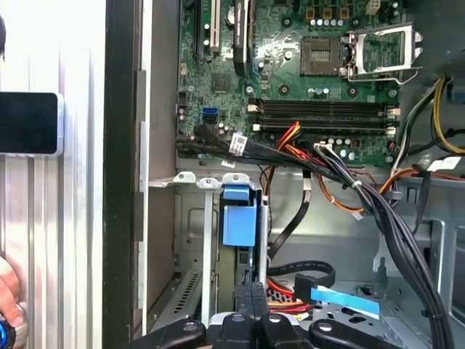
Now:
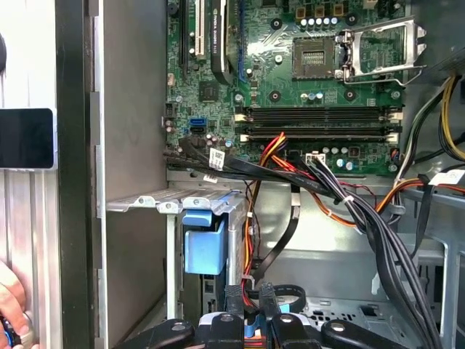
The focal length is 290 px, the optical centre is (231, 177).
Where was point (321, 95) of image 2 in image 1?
[327, 90]
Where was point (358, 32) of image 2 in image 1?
[362, 34]
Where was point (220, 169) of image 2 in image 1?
[240, 154]
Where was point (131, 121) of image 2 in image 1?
[154, 105]
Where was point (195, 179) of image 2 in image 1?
[205, 167]
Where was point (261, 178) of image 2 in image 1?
[278, 163]
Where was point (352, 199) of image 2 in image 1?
[360, 184]
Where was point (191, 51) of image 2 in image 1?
[205, 43]
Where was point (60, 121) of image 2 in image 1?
[108, 97]
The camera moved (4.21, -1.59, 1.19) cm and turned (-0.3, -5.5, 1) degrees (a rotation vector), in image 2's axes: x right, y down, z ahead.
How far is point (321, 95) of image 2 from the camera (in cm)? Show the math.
Match in image 1: (327, 90)
Lens distortion: small
Without the rotation = (327, 90) rotated by (0.3, 5.5, -1) degrees = (358, 83)
Parallax in x = 358 − 321 = 37 px
Pixels from centre = 358 − 231 = 127 px
Depth = (focal length × move right − pixels from centre × move ahead) ÷ parallax = (290 × 4.21 − 127 × 1.19) ÷ 37 = (1220.9 − 151.13) ÷ 37 = 1069.77 ÷ 37 = 28.9 cm
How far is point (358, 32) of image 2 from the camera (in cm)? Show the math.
Match in image 1: (362, 34)
Lens distortion: small
Without the rotation = (362, 34) rotated by (0.3, 5.5, -1) degrees = (395, 22)
Parallax in x = 395 − 358 = 37 px
Pixels from centre = 395 − 231 = 164 px
Depth = (focal length × move right − pixels from centre × move ahead) ÷ parallax = (290 × 4.21 − 164 × 1.19) ÷ 37 = (1220.9 − 195.16) ÷ 37 = 1025.74 ÷ 37 = 27.7 cm
